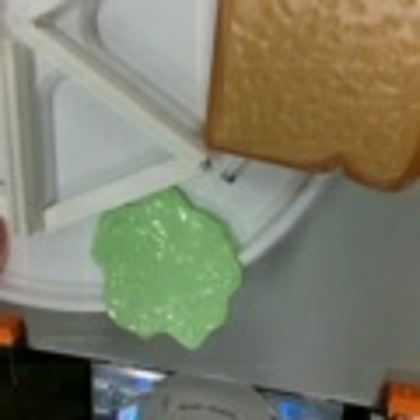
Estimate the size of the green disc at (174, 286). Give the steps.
Actual size ~ 7.4 cm
Edge pixels: (144, 196), (195, 349)
Size in pixels = sqrt((195 - 144)**2 + (349 - 196)**2) = 161 px
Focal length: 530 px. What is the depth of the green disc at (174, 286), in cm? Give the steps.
Depth = focal length * actual size / size in pixels = 530 * 7.4 / 161 = 24.4 cm
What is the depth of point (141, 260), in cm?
24.3
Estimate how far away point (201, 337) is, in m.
0.244
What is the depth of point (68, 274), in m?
0.262
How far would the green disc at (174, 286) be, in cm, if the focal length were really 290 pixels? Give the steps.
Depth = focal length * actual size / size in pixels = 290 * 7.4 / 161 = 13.3 cm
